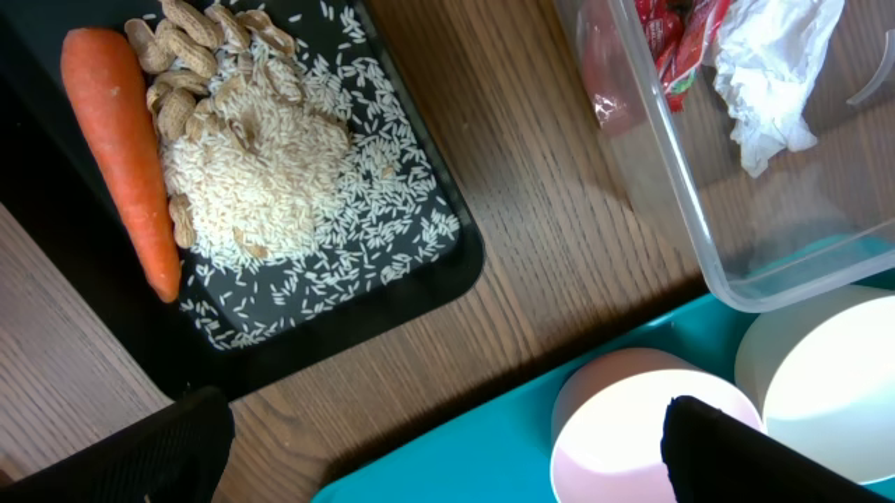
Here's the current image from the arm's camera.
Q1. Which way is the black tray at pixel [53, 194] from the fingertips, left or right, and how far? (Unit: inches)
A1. Estimate: 7.8 inches to the left.

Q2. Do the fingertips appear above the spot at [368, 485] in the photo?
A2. Yes.

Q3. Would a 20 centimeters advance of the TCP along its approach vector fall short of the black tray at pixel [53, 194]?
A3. no

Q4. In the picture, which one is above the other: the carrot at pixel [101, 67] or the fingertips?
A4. In the picture, the carrot at pixel [101, 67] is above the fingertips.

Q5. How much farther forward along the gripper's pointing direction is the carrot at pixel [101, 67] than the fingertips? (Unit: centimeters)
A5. Roughly 14.1 centimeters ahead of the tips.

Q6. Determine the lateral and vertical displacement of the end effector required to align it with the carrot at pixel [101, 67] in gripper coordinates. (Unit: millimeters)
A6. Go 152 millimeters to the left and 58 millimeters up.

